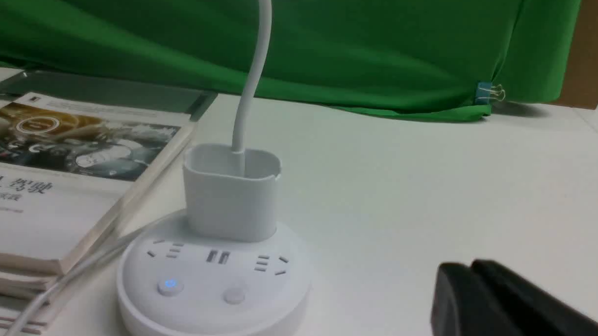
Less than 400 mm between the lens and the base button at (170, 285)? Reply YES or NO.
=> YES.
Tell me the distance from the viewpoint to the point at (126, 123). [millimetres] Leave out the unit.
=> 467
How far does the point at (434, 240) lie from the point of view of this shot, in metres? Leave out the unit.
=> 0.38
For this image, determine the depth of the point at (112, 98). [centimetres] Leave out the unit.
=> 55
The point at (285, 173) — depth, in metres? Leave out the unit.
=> 0.46
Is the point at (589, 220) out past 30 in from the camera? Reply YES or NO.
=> NO.
